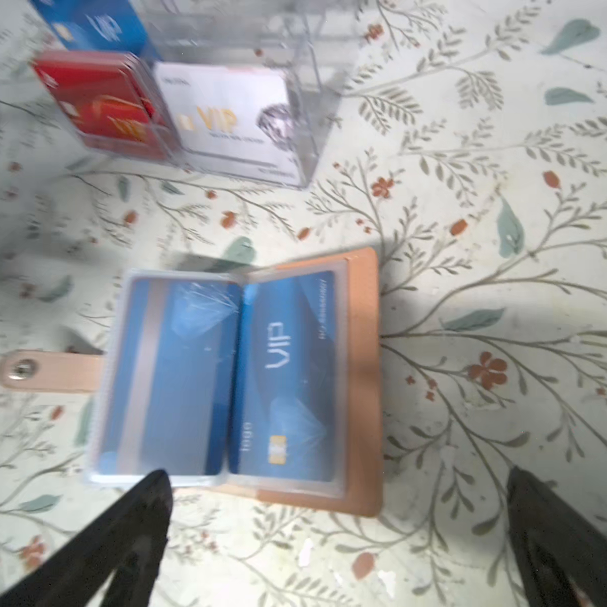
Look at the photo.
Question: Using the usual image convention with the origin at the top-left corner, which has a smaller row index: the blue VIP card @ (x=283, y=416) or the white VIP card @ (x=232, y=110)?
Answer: the white VIP card

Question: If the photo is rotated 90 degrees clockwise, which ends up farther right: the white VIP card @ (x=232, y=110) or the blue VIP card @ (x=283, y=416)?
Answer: the white VIP card

